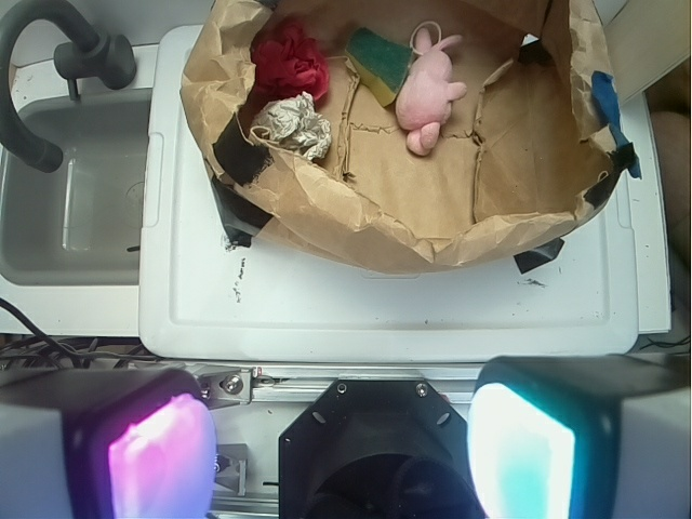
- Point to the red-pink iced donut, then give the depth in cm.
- No red-pink iced donut in view
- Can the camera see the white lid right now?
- Yep
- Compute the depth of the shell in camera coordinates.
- No shell visible
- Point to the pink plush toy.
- (429, 78)
